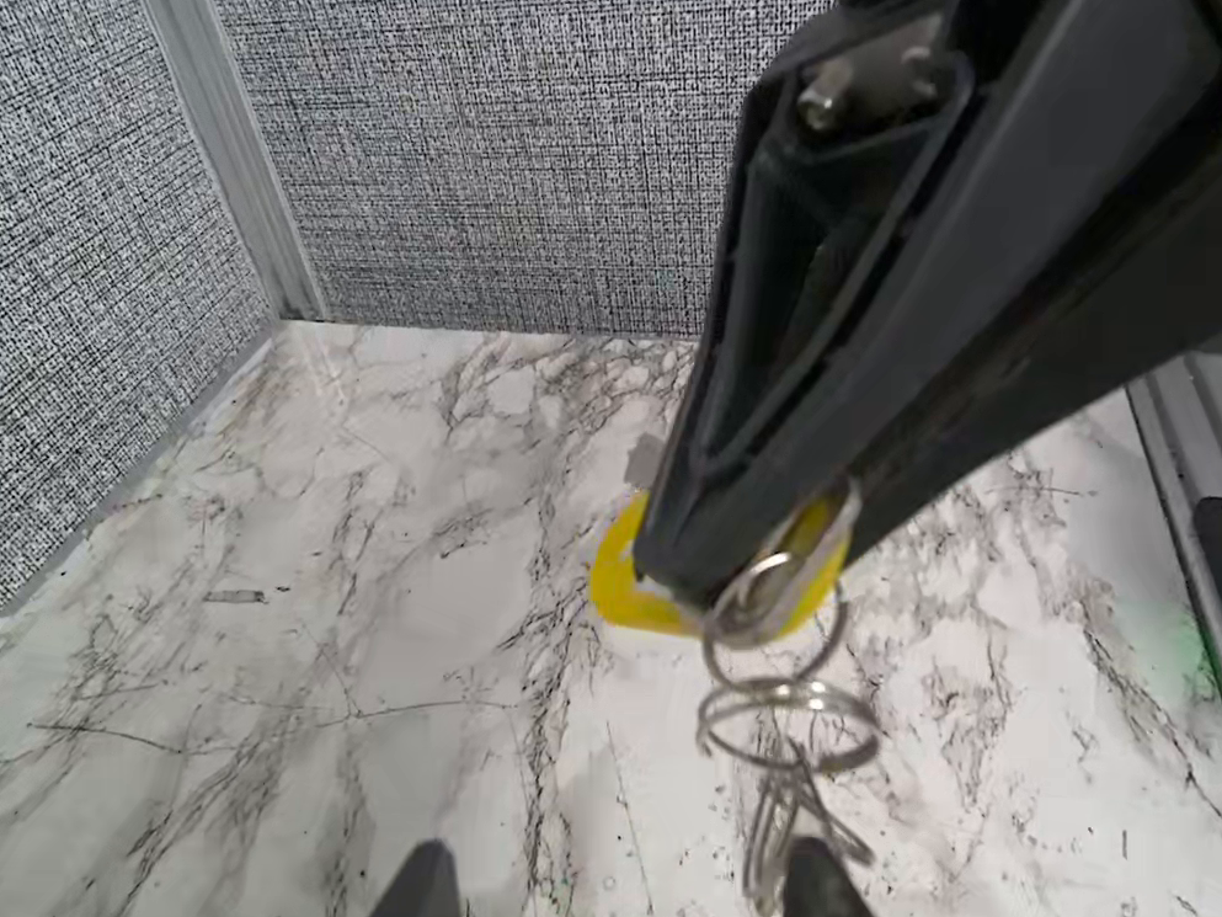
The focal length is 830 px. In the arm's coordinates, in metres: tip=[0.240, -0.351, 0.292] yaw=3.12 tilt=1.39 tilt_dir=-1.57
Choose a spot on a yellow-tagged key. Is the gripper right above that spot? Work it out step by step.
Yellow-tagged key: at (626, 598)
Going straight down, the gripper lands: below the picture
Offset right in the picture: about 0.004 m
Offset up in the picture: about 0.033 m
Picture right, in the arm's axes = (cos(yaw), sin(yaw)) = (cos(3.12), sin(3.12)) = (-1.000, 0.022)
Picture up, in the arm's axes = (-sin(yaw), cos(yaw)) = (-0.022, -1.000)
Move = offset right * picture right + offset up * picture up = 0.004 * (-1.000, 0.022) + 0.033 * (-0.022, -1.000) = (-0.005, -0.033) m
Goal = tip + move = (0.240, -0.351) + (-0.005, -0.033) = (0.235, -0.384) m
Distance to move = sqrt((-0.005)^2 + (-0.033)^2) = 0.033 m
Lined up (within 0.02 m)? 0.033 >= 0.02, so no
